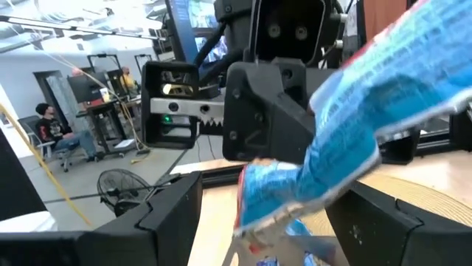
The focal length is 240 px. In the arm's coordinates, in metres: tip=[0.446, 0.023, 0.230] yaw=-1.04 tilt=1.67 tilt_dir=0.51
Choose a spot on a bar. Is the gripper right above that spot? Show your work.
Bar: pixel (269, 188)
Spot straight below the gripper: (259, 176)
Gap right in the picture ≈ 0.003 m
Gap up in the picture ≈ -0.023 m
Picture right, in the arm's axes = (cos(yaw), sin(yaw)) = (cos(-1.04), sin(-1.04)) = (0.506, -0.862)
Picture up, in the arm's axes = (-sin(yaw), cos(yaw)) = (0.862, 0.506)
Move = gap right * picture right + gap up * picture up = 0.003 * (0.506, -0.862) + (-0.023) * (0.862, 0.506) = (-0.018, -0.014) m
Goal = tip + move = (0.446, 0.023) + (-0.018, -0.014) = (0.428, 0.009) m
Length of the move = sqrt((-0.018)^2 + (-0.014)^2) = 0.023 m
Lined up (within 0.02 m)? 0.023 >= 0.02, so no
